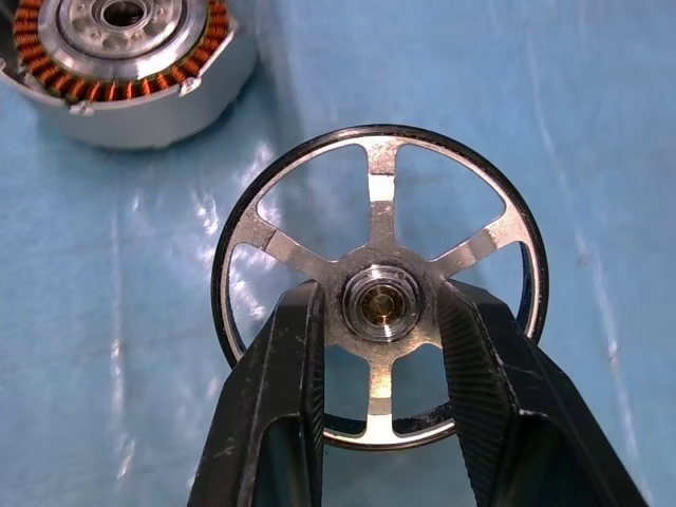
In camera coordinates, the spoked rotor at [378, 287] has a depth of four inches.
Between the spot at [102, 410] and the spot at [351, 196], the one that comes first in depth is the spot at [102, 410].
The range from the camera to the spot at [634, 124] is seven inches.
